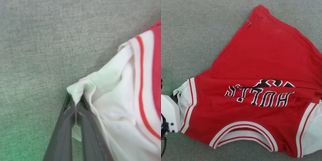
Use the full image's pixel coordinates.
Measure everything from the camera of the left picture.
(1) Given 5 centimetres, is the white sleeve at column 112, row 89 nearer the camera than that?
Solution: no
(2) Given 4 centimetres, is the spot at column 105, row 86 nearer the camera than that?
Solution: no
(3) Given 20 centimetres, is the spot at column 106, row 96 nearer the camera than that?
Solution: yes
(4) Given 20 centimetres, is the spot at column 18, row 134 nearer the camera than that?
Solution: yes
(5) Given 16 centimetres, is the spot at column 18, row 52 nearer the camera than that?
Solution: yes
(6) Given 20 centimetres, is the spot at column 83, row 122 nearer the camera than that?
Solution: yes
